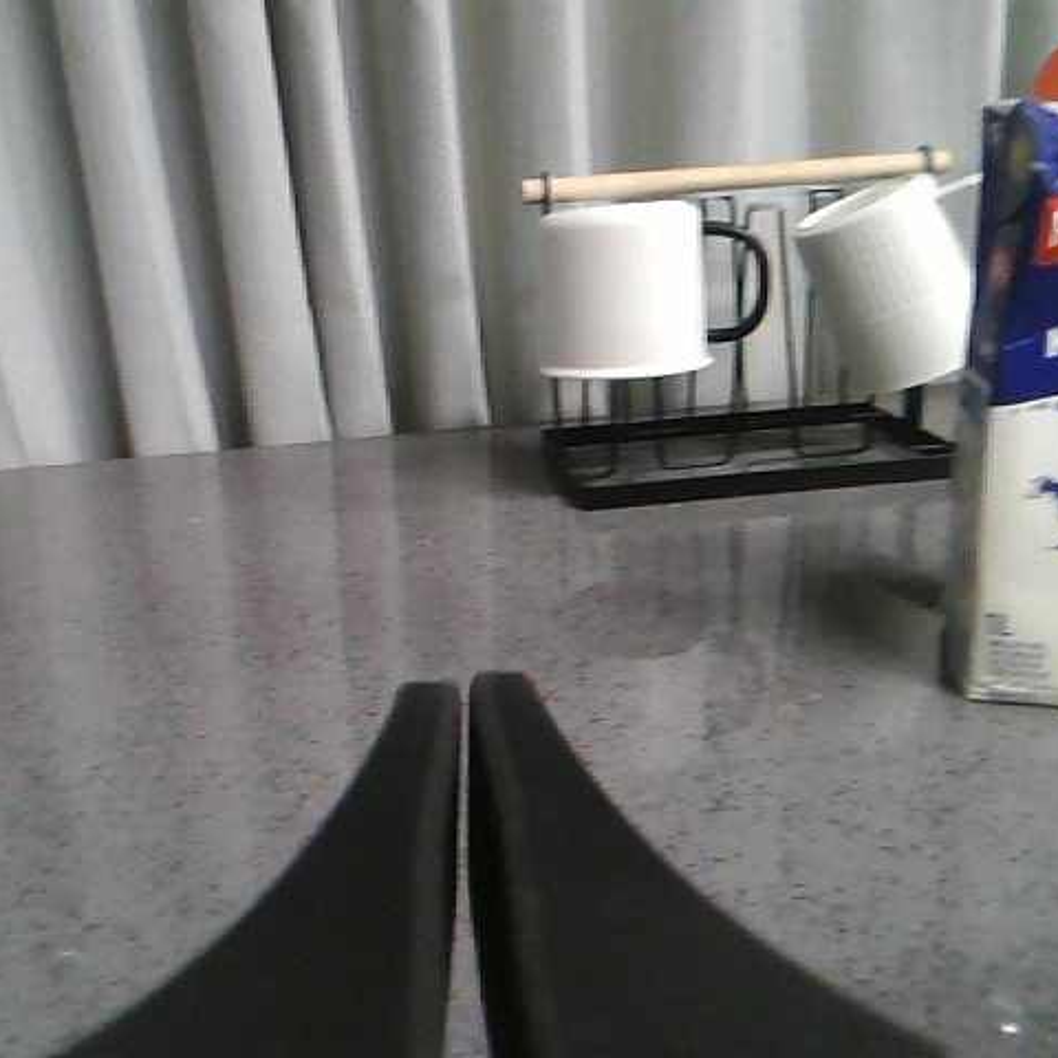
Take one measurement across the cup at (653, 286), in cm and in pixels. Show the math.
Actual size ≈ 8.8 cm
Endpoints: (653, 201), (653, 375)
Apparent size = 375 - 201 = 174 px
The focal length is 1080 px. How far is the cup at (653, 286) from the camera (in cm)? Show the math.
Depth = focal length × actual size / apparent size = 1080 × 8.8 / 174 = 54.6 cm
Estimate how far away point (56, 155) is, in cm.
73.7
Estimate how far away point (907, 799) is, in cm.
33.8
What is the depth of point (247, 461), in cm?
74.2
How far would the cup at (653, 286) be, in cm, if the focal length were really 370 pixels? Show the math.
Depth = focal length × actual size / apparent size = 370 × 8.8 / 174 = 18.7 cm
